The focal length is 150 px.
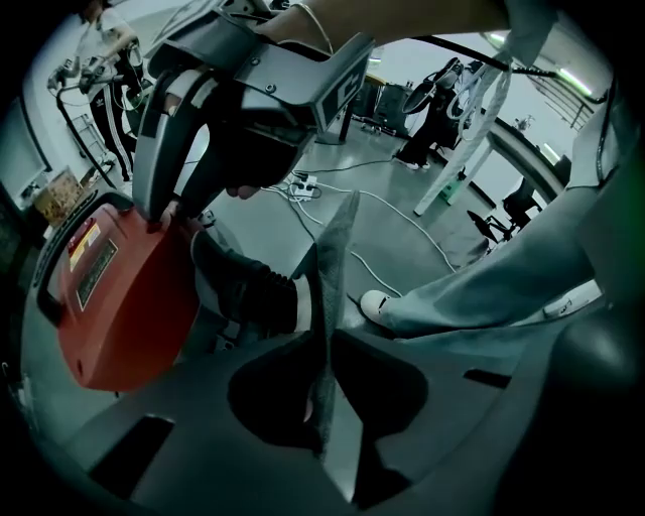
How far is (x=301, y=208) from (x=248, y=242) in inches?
12.88

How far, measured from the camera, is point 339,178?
983 millimetres

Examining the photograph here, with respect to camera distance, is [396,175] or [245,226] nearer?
[245,226]

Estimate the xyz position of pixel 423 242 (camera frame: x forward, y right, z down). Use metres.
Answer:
(0.815, 0.608, -0.084)

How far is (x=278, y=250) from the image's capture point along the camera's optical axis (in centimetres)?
62.4

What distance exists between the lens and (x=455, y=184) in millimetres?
1125

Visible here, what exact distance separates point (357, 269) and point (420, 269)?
0.361 m

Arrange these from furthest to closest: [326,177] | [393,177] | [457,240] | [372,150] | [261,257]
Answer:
[372,150], [393,177], [326,177], [457,240], [261,257]

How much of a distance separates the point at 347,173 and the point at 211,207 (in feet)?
3.028

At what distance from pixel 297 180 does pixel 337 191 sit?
0.250 meters

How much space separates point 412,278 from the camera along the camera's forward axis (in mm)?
667

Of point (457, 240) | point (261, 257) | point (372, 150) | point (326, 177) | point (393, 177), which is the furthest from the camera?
point (372, 150)

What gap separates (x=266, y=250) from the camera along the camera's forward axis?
61.1 cm

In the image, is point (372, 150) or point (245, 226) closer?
point (245, 226)

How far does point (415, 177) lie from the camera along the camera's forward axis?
1323mm

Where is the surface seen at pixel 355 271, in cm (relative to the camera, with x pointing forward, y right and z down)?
(64.1, 14.0, 6.6)

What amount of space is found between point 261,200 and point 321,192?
34.9cm

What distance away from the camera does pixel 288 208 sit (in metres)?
0.758

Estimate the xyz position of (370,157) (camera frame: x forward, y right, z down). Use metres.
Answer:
(1.340, 0.481, -0.998)

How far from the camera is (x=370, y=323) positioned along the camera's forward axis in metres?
0.546

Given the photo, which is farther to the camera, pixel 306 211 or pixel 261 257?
pixel 306 211

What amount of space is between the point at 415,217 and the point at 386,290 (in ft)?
2.084

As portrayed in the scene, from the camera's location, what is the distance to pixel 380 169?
1215mm
